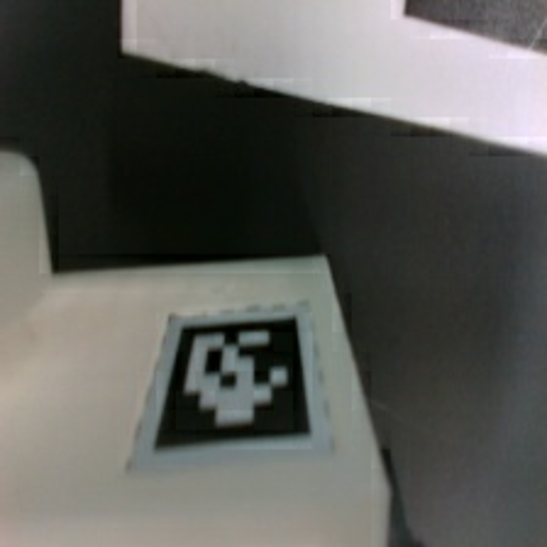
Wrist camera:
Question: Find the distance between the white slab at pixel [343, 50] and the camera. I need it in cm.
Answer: The depth is 7.6 centimeters.

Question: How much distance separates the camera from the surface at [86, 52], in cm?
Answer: It's about 7.5 centimeters away.

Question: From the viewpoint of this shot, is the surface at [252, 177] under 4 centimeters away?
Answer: No

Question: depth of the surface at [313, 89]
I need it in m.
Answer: The surface at [313, 89] sits about 0.077 meters away.

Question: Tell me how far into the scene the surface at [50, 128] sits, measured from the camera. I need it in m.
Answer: That's 0.077 meters.

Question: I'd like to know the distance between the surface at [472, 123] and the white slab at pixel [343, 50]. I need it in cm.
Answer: I'd say 2.9 centimeters.

